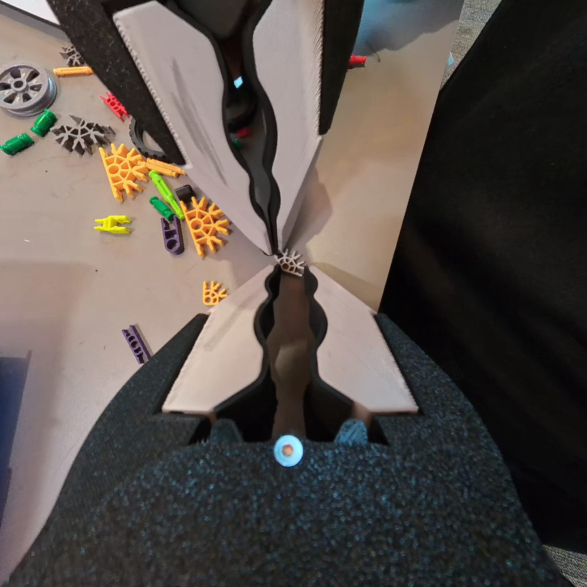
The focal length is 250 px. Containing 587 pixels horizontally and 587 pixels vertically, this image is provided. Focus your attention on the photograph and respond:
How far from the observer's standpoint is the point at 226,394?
0.066 m

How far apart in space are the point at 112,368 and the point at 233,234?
105 millimetres

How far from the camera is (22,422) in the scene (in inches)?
5.34

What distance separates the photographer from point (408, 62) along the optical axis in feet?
0.603

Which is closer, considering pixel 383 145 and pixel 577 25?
pixel 577 25

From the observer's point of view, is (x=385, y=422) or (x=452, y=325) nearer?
(x=385, y=422)

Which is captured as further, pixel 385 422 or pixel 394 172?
pixel 394 172

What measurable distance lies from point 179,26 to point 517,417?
227 millimetres

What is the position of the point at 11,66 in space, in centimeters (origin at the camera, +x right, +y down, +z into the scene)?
(-19.1, -15.4, 16.7)

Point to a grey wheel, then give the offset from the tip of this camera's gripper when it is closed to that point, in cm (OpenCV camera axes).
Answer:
(25, 90), offset (-18.0, -12.1, 1.4)

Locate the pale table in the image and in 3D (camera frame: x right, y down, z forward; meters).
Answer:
(63,286), at (-0.139, -0.004, 0.149)

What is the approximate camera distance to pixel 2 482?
0.427 feet

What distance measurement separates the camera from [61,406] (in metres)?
0.138

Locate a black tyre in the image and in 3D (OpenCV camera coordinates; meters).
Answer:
[138, 140], at (-0.101, -0.099, 0.160)

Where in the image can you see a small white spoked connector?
(290, 263)

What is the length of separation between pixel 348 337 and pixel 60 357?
6.49 inches

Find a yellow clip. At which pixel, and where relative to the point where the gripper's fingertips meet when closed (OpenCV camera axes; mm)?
(112, 224), offset (-112, -27, 0)

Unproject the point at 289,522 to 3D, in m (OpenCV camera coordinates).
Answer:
(-0.001, 0.039, 0.042)

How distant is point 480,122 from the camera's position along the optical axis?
143 mm

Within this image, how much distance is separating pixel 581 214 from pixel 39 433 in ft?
0.935

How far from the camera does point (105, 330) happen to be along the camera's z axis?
14.5cm

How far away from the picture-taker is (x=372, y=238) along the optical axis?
0.524 feet
